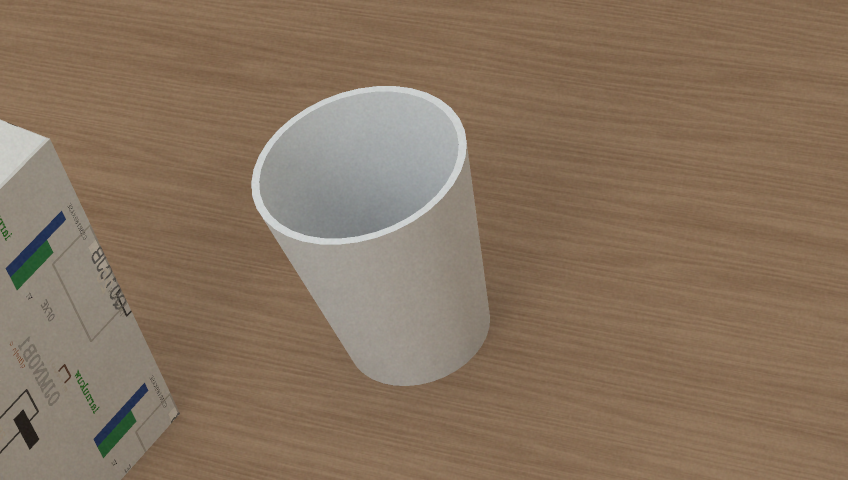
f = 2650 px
The segment joining the spot at pixel <81, 130> and the cup at <371, 183> has a length of 19.9 centimetres.
Measured from the camera, the cup at <371, 183> is 103.0 centimetres away.
The spot at pixel <393, 277> has a depth from the camera of 96.8 centimetres.
From the viewpoint of this photo, the spot at pixel <43, 437> is 98.1 centimetres away.
From the camera's viewpoint, the farther of the spot at pixel <81, 130> and the spot at pixel <45, 169> is the spot at pixel <81, 130>.
The distance between the lens and the spot at pixel <354, 124> is 101.3 centimetres.
The z-distance from the camera to the spot at pixel <258, 224> is 110.7 centimetres.
The spot at pixel <339, 53> appears at a camera distance of 117.1 centimetres.
